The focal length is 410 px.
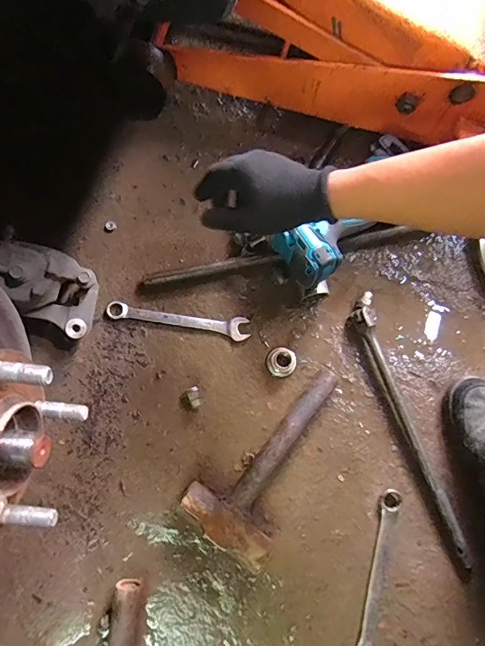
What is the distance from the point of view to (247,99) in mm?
662

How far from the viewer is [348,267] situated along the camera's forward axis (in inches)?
24.25

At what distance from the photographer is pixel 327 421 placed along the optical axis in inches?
22.23

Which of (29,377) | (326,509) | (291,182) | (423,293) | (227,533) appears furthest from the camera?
(423,293)

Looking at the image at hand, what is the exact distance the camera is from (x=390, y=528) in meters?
0.535

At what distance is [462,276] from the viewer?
0.611 m

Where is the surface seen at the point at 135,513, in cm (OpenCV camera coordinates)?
(-13.9, 24.8, 53.0)

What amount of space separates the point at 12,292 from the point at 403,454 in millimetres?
534

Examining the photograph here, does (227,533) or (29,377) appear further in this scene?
(227,533)

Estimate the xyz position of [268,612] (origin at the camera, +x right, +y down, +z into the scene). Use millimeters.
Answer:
(32, 361, 507)

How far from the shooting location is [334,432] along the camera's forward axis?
1.845 ft

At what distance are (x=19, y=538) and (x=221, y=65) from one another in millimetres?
704

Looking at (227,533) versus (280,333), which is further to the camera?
(280,333)

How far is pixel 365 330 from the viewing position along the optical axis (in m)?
0.574

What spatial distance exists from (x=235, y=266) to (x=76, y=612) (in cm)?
48.8

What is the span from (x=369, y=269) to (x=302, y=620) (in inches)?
18.88

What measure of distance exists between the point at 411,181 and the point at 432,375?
34.0cm

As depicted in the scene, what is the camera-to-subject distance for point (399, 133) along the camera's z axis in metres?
0.612

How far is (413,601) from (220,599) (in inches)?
9.66

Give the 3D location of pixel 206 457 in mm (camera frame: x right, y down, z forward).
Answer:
(-49, 181, 548)

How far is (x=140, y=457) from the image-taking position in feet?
1.788

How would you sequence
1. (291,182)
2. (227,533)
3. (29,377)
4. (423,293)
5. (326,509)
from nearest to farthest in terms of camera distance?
(29,377)
(291,182)
(227,533)
(326,509)
(423,293)
